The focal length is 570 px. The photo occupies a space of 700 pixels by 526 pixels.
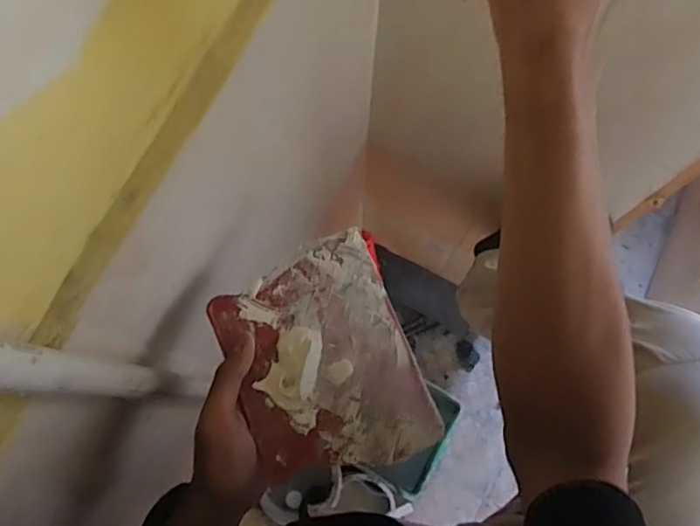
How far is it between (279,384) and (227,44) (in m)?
0.226

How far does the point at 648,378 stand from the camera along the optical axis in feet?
1.363

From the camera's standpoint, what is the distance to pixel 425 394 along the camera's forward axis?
16.96 inches

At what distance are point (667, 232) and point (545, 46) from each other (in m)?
1.775

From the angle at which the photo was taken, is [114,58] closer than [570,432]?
Yes

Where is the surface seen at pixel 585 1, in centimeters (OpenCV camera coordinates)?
(9.7, -10.8, 23.7)

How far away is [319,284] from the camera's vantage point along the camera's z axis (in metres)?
0.439

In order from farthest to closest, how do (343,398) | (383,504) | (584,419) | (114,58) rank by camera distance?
(383,504) > (343,398) > (584,419) > (114,58)

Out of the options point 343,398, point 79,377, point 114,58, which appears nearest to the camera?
point 114,58

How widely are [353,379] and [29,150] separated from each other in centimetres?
26.8

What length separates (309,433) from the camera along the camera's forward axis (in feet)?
1.328

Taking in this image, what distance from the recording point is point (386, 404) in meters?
0.422

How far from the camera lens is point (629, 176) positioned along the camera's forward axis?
60.9 cm

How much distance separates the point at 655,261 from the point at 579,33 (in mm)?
1776

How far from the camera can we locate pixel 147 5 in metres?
0.262

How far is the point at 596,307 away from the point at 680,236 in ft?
5.471

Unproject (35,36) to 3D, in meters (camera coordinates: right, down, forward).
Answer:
(-0.113, -0.082, 0.206)

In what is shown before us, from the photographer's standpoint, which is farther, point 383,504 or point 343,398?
point 383,504

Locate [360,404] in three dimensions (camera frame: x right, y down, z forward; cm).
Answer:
(0.7, 10.3, 41.8)

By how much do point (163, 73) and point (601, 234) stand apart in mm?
242

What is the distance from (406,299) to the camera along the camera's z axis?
1.728 metres

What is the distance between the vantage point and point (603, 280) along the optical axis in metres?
0.305

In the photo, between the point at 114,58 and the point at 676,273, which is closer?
the point at 114,58
